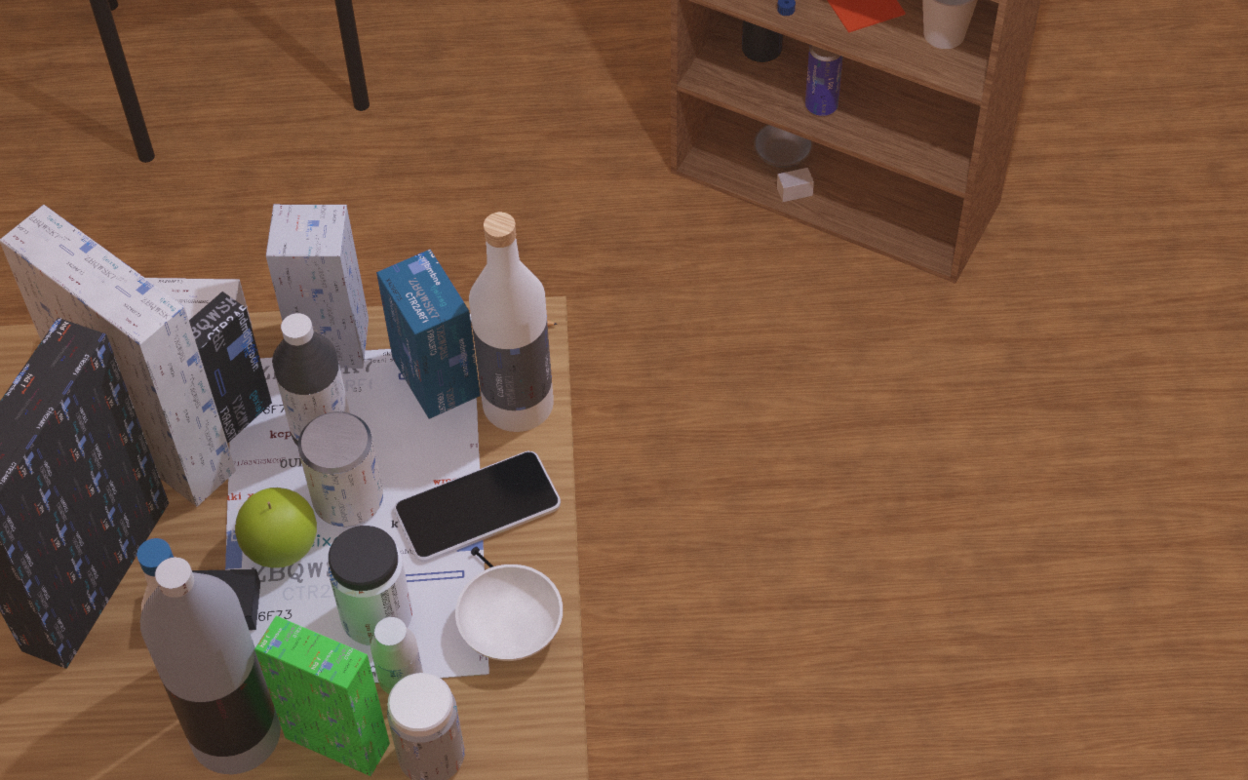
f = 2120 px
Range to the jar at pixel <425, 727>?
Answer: 6 feet
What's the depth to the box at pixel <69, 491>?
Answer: 7 feet
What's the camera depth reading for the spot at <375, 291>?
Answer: 11 feet
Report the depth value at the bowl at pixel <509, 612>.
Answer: 7 feet
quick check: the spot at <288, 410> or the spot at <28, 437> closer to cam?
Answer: the spot at <28, 437>
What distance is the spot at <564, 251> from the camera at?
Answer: 12 feet
